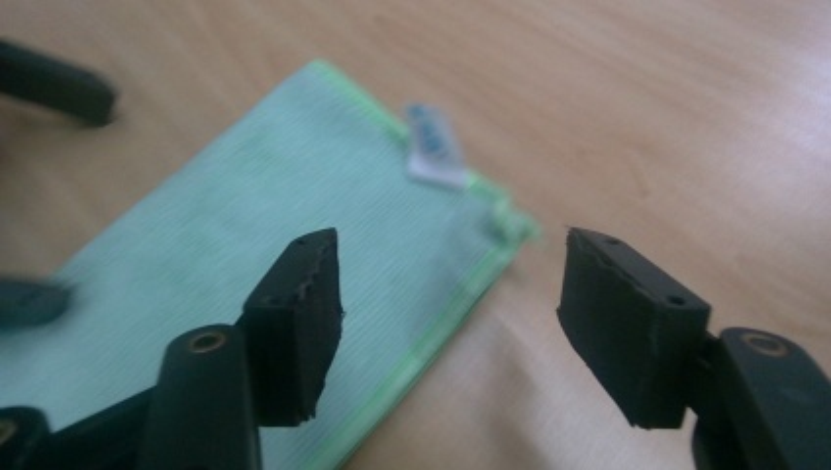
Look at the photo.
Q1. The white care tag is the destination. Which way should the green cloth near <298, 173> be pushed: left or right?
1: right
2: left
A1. 1

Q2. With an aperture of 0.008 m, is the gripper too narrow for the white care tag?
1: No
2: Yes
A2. 2

